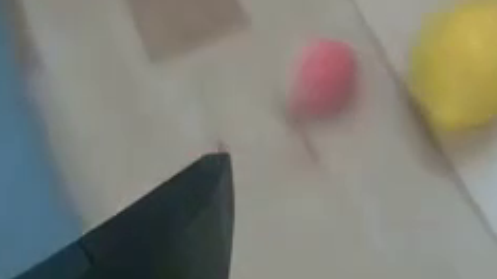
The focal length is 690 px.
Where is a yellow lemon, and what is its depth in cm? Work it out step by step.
Pixel: (472, 47)
Endpoints: (443, 11), (496, 117)
Size in pixels = √((496 - 443)² + (117 - 11)²) = 119 px
Real size ≈ 4.2 cm
Distance = focal length × real size / size in pixels = 690 × 4.2 / 119 = 24.4 cm
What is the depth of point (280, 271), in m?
0.251
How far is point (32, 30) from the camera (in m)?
0.310
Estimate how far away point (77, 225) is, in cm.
26.0
